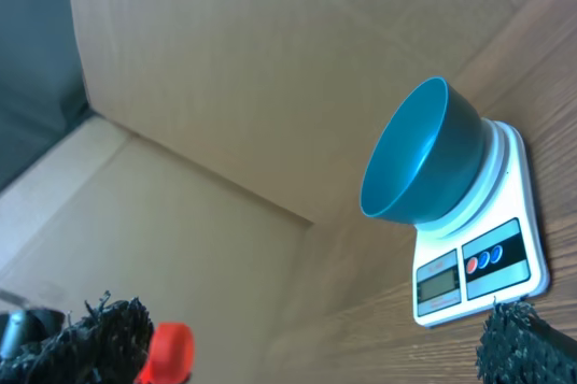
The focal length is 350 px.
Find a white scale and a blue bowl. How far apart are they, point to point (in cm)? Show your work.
White scale: pixel (478, 261), depth: about 31.4 cm
Blue bowl: pixel (423, 166), depth: about 30.8 cm
Offset across the image: about 10.0 cm
Depth offset = 31.4 - 30.8 = 0.6 cm
Distance = sqrt(offset across the image^2 + depth offset^2) = sqrt(10.0^2 + 0.6^2) = 10.0 cm
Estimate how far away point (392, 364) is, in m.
0.399
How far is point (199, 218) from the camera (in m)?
1.035
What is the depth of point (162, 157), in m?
1.051
